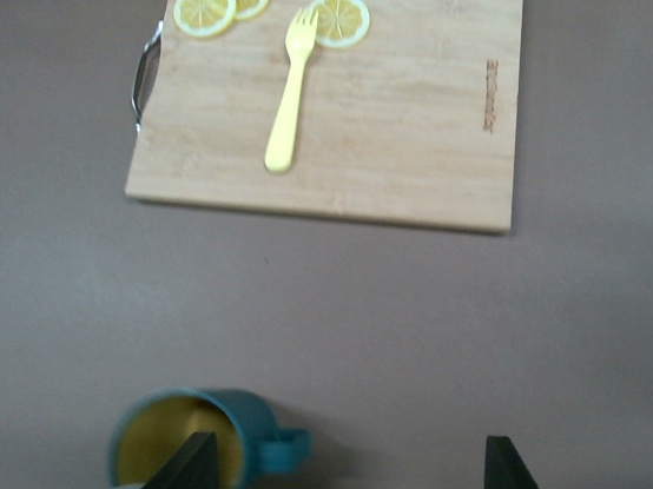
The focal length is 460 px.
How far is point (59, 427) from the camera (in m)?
0.368
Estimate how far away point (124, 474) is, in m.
0.272
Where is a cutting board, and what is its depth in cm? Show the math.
Pixel: (407, 138)
Edges: (151, 97), (515, 117)
Size in the image = sqrt((515 - 151)^2 + (117 - 97)^2) = 365 px
Actual size: about 32.1 cm
Depth = focal length * actual size / size in the image = 460 * 32.1 / 365 = 40.5 cm
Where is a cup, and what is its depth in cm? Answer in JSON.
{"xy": [153, 429], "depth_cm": 29.4}
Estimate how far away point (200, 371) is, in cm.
37.2
